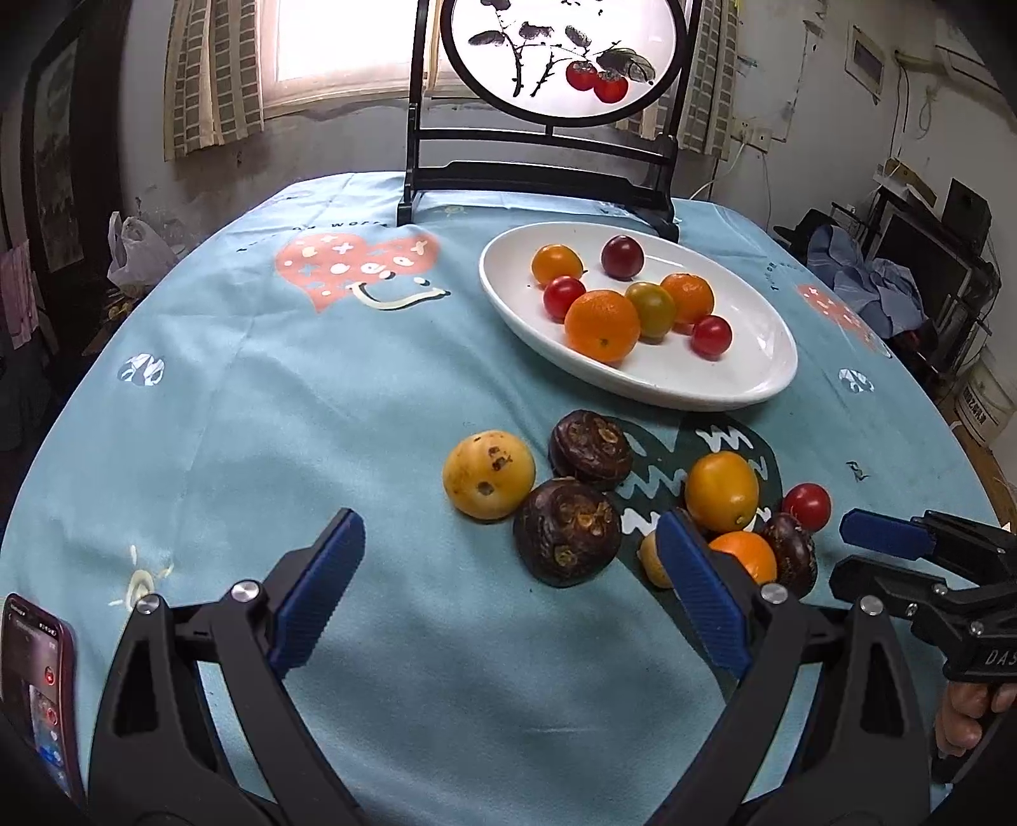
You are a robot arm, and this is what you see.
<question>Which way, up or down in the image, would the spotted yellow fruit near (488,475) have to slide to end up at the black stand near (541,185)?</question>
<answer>Up.</answer>
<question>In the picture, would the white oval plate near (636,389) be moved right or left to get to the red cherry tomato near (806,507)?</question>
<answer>Right.</answer>
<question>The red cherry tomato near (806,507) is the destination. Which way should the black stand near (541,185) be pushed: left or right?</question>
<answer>Right.</answer>
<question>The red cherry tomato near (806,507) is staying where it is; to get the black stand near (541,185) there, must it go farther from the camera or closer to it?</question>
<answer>Closer.</answer>
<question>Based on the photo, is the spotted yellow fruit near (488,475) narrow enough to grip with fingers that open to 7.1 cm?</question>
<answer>Yes.</answer>
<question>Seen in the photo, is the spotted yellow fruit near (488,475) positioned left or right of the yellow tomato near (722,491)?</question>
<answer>Left.</answer>
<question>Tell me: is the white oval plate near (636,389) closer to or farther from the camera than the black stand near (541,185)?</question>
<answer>Closer.</answer>
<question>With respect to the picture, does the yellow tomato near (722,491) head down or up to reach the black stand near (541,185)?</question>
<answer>Up.</answer>
